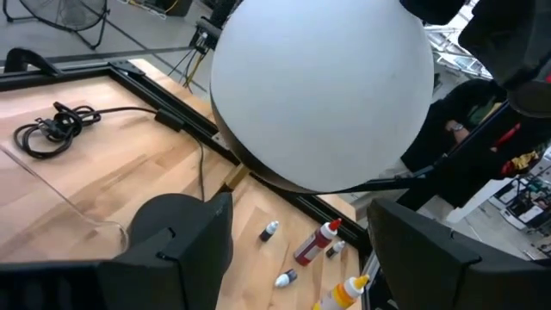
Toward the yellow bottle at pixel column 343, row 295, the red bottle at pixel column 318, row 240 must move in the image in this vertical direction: down.
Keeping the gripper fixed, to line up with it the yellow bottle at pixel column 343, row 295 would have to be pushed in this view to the left.
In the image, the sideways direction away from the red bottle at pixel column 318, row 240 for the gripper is left.
